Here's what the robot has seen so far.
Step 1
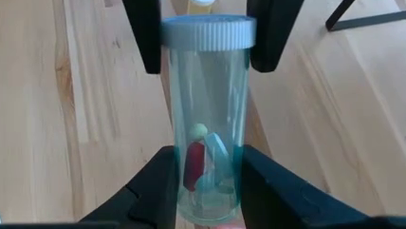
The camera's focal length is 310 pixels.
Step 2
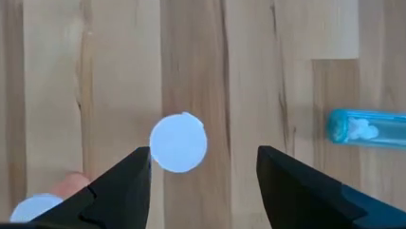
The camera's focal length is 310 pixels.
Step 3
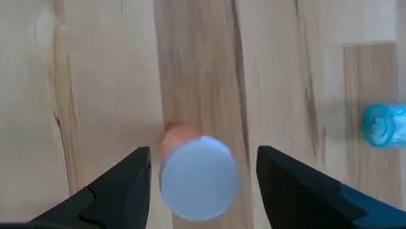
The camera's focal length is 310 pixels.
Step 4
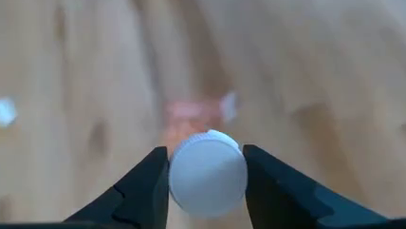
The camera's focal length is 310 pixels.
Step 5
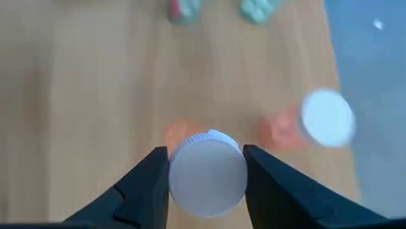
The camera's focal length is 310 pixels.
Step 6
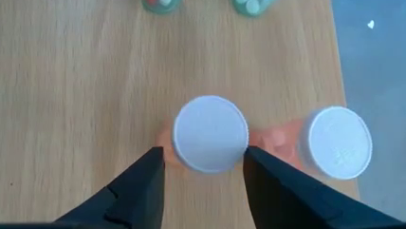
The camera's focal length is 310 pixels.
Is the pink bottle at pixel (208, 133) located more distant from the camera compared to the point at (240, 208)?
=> No
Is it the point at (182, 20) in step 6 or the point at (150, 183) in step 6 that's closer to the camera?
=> point at (150, 183) in step 6
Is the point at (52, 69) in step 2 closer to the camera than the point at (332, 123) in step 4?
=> Yes
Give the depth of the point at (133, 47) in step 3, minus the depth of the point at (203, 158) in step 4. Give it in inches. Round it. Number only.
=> 2
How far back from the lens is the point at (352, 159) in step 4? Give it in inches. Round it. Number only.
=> 12
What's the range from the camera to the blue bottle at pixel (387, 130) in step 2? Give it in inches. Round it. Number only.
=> 8
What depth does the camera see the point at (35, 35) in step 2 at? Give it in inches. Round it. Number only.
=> 7
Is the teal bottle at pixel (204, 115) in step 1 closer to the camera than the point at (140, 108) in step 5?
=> Yes
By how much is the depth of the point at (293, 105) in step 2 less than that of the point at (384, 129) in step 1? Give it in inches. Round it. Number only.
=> 5
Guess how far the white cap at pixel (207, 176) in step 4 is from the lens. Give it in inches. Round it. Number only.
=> 4
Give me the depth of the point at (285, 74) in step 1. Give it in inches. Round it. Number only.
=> 13
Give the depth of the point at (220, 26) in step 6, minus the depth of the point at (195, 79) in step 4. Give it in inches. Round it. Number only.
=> -6
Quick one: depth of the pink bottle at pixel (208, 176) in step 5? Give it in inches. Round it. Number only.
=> 4
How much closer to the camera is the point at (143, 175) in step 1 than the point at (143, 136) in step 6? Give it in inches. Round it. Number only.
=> 3
